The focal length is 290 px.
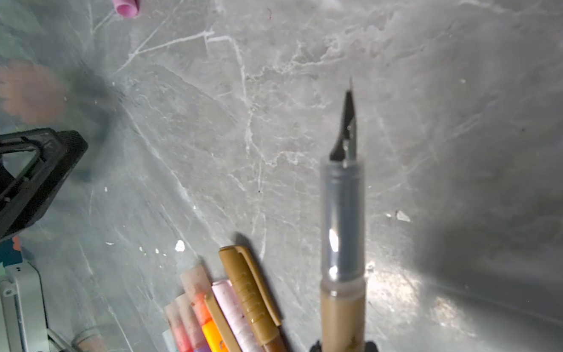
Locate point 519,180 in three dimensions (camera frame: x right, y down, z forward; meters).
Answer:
(0.080, 0.001, 0.082)

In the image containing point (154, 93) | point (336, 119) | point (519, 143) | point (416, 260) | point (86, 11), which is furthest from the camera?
point (86, 11)

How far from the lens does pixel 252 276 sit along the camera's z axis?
0.564 feet

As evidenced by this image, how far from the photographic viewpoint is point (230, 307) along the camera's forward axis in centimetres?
18.0

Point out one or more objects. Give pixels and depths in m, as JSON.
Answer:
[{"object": "tan pen", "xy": [341, 258], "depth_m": 0.066}]

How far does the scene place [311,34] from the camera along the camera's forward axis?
0.442 ft

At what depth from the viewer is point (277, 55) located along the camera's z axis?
150 millimetres

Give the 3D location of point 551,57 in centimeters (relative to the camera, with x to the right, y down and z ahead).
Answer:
(8.3, -3.5, 7.5)

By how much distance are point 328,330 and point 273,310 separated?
0.104 m

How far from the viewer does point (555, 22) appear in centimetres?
7.4

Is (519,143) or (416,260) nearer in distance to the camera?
(519,143)

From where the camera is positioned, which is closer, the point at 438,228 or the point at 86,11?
the point at 438,228

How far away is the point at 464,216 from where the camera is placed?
95 mm

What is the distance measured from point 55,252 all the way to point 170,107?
1.130ft

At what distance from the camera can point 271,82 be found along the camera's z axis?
0.504 ft

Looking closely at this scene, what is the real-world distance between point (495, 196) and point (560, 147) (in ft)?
0.077

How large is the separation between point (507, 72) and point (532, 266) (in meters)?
0.063

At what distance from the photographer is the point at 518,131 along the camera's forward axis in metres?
0.082
